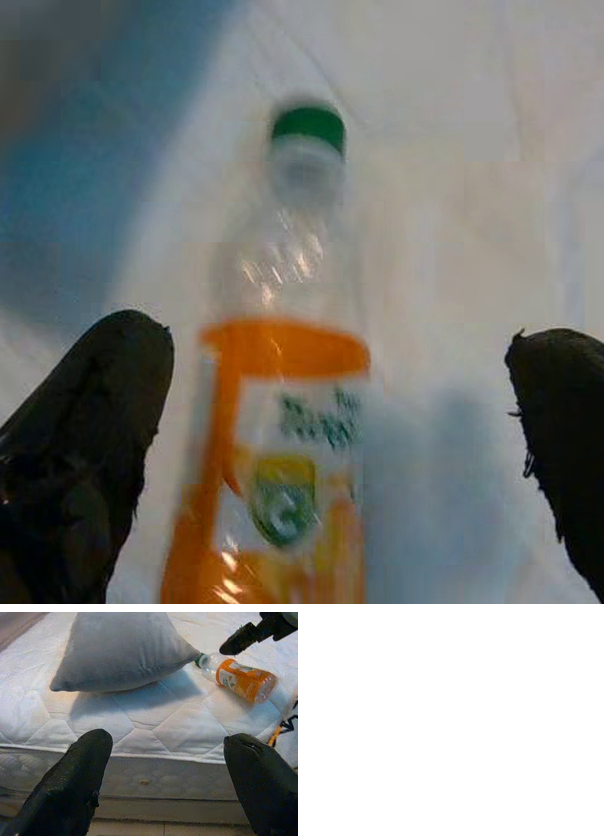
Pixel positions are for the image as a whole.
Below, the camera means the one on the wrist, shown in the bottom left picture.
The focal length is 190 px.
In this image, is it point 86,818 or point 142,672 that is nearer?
point 86,818

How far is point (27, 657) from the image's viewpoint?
54.7cm

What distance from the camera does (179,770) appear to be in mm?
417

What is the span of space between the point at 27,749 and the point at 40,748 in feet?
0.123

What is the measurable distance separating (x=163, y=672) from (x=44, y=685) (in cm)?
29.8

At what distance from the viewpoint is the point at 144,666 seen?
12.29 inches

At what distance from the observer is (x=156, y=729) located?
14.43 inches

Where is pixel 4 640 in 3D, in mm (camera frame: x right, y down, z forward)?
(-486, -282, 623)

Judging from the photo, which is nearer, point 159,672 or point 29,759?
point 159,672

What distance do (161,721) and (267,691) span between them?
19.0 cm

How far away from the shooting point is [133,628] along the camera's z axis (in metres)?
0.305

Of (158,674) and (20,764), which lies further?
(20,764)

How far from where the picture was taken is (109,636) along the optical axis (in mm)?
308

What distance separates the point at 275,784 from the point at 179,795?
49.2cm

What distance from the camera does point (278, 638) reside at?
264 millimetres

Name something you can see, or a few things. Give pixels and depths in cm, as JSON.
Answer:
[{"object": "bottle", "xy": [237, 675], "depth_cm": 33.9}]

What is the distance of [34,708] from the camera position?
1.359 ft

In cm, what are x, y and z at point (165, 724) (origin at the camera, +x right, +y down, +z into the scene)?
(2.8, -0.2, 36.5)
